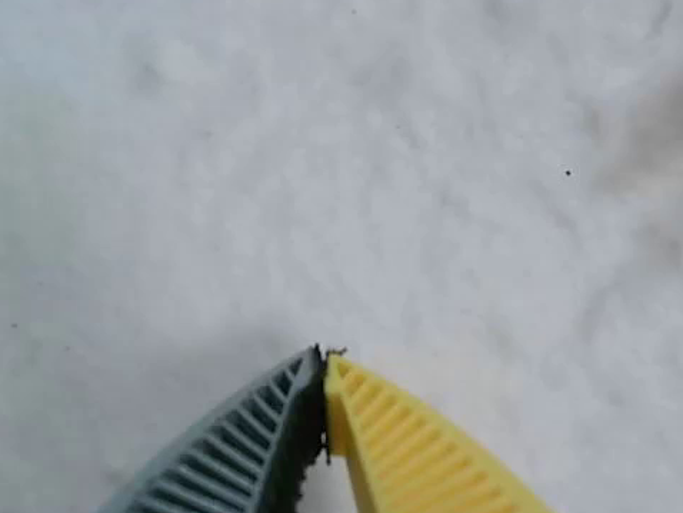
Query: Say the depth of pixel (x=287, y=57). (Unit: metres) Answer in JSON.
Result: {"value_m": 0.158}
Query: Guess how far pixel (x=337, y=182) is from the lens. (Unit: metres) Answer in JSON.
Result: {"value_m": 0.150}
Query: What's the distance from my viewpoint to pixel (x=262, y=335) (metres)? Answer in JSON.
Result: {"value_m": 0.147}
Query: Tell me the distance from the viewpoint to pixel (x=506, y=10). (Unit: metres) Answer in JSON.
Result: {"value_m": 0.150}
Query: Let me know the depth of pixel (x=40, y=36). (Unit: metres) Answer in JSON.
Result: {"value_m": 0.171}
Query: How far is it from pixel (x=40, y=36) over to pixel (x=506, y=10) (metres)? Answer in JSON.
Result: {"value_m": 0.119}
Query: What's the straight distance from pixel (x=337, y=182) over to pixel (x=265, y=93) (metres)? Answer in JSON.
Result: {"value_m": 0.029}
Query: How far off is pixel (x=127, y=55) from whoever took this picture (metres)? Answer in JSON.
Result: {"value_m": 0.166}
